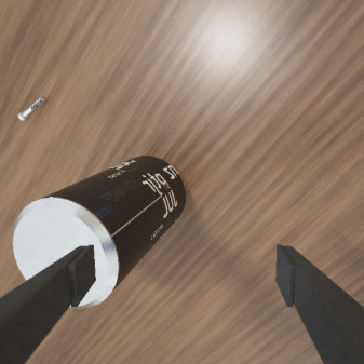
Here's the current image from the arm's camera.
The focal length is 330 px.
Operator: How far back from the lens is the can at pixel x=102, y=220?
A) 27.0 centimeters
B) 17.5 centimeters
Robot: B) 17.5 centimeters
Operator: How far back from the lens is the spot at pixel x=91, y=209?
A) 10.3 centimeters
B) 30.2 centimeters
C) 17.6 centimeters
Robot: C) 17.6 centimeters
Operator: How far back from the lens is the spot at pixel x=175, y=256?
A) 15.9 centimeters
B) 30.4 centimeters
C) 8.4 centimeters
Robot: B) 30.4 centimeters
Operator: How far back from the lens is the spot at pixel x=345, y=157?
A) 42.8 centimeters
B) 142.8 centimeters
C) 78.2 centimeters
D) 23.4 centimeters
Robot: D) 23.4 centimeters
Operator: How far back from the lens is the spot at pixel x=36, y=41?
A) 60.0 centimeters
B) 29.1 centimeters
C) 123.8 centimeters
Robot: B) 29.1 centimeters
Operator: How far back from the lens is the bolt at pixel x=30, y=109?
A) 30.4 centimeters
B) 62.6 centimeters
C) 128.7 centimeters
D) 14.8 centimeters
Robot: A) 30.4 centimeters
